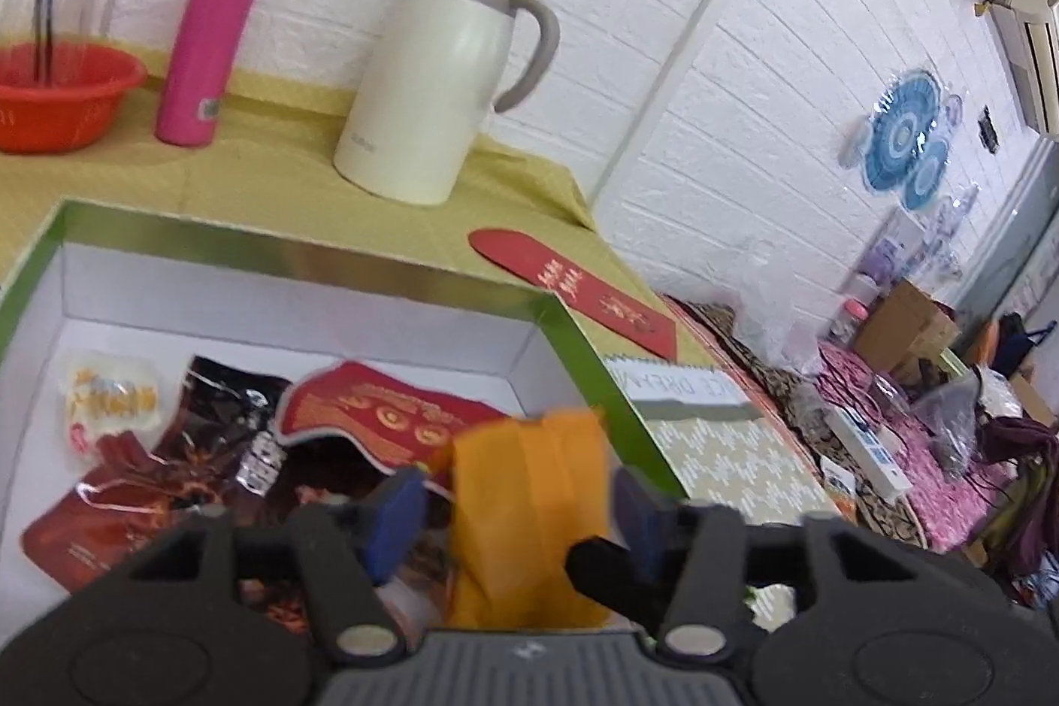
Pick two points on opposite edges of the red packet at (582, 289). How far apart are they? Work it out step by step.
True span ≈ 22.9 cm
Edge pixels: (478, 229), (676, 345)
Span in the image = √((676 - 478)² + (345 - 229)²) = 229 px
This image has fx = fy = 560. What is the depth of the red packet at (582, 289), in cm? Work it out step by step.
Depth = focal length × true span / span in the image = 560 × 22.9 / 229 = 56.0 cm
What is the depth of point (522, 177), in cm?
68.1
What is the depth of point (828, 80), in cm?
81.2
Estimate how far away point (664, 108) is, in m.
0.726
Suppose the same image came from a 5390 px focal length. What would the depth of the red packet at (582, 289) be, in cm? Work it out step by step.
Depth = focal length × true span / span in the image = 5390 × 22.9 / 229 = 539.0 cm
